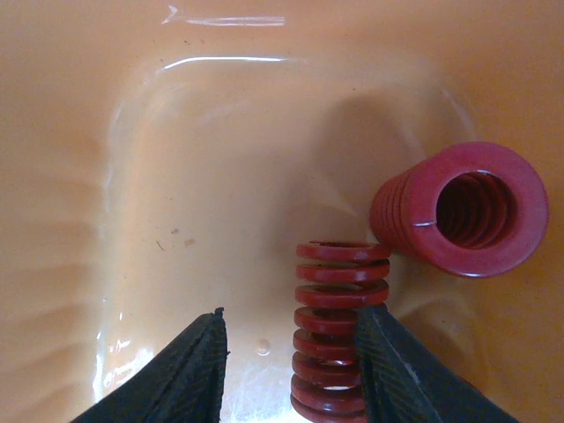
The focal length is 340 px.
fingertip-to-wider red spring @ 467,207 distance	60 millimetres
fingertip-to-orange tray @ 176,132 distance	83 millimetres
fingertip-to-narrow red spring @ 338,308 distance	17 millimetres
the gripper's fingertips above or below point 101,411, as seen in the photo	above
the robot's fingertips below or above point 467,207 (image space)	below
